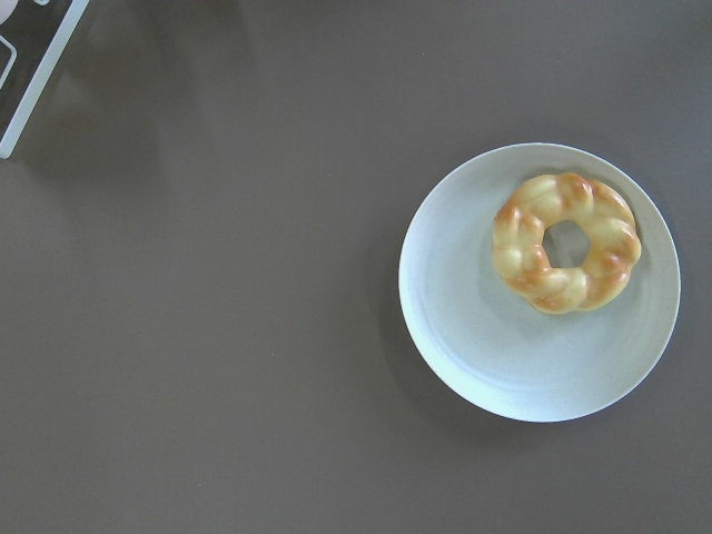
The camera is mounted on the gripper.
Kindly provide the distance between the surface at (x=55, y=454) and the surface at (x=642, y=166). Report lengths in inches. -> 19.9 inches.
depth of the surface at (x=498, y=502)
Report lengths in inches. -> 15.0 inches.
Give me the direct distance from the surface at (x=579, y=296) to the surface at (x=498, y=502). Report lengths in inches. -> 6.4 inches.
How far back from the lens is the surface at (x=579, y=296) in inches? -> 14.3 inches.
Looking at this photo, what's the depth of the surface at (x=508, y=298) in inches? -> 15.3 inches.
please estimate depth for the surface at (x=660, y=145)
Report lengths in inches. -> 15.7 inches.
